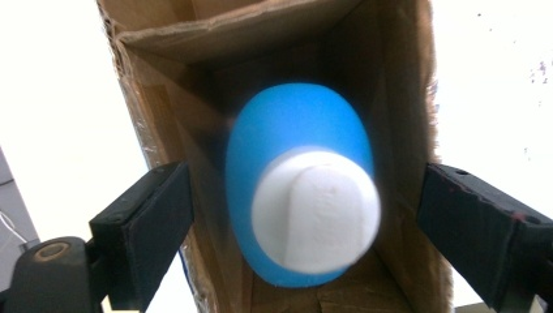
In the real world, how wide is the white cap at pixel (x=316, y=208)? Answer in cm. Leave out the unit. 3.3
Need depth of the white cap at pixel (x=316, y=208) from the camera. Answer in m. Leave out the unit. 0.072
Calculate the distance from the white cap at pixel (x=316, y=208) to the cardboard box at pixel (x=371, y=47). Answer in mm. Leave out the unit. 92
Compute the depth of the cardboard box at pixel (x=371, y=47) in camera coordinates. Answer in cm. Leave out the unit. 12.9
